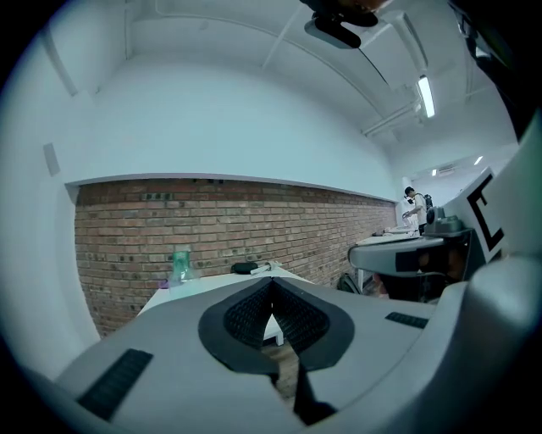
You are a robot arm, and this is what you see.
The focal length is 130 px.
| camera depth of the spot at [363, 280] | 62.9 in |
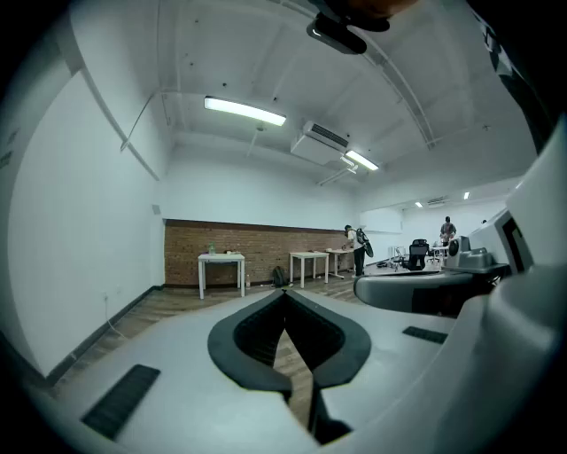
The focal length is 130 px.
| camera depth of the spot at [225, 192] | 107.5 in |
